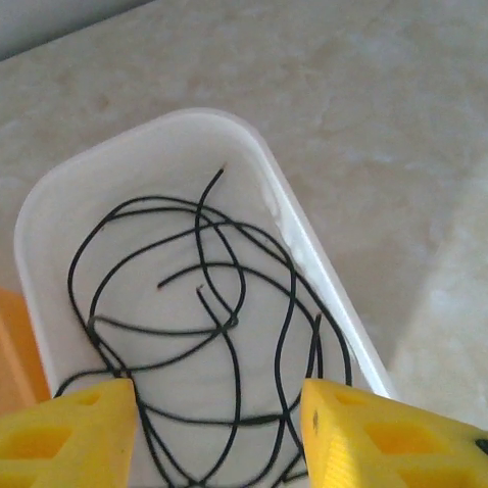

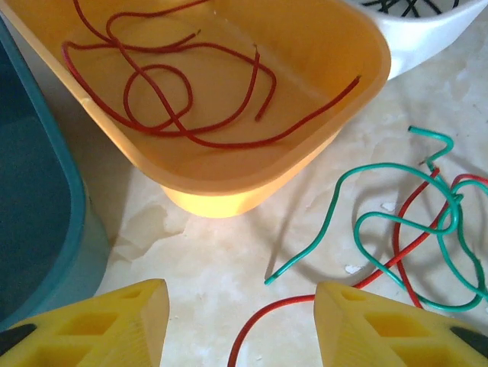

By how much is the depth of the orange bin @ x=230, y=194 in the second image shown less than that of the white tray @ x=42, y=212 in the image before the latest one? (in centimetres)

12.6 centimetres.

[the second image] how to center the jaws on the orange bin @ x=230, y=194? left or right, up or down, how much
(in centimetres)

0.5 centimetres to the left / 1.3 centimetres up.

